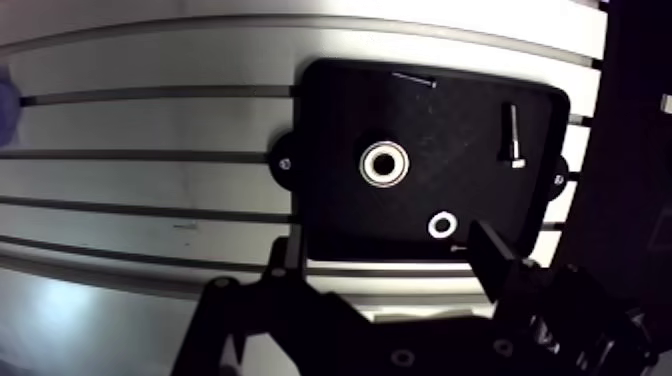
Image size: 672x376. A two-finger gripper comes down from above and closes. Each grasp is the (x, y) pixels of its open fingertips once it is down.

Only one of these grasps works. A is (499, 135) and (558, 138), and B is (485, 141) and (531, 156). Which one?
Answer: B

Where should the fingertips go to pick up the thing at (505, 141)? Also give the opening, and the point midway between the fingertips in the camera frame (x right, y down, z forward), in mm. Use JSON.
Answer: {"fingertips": [[492, 135], [525, 136]], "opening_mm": 30, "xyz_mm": [142, -42, 264]}

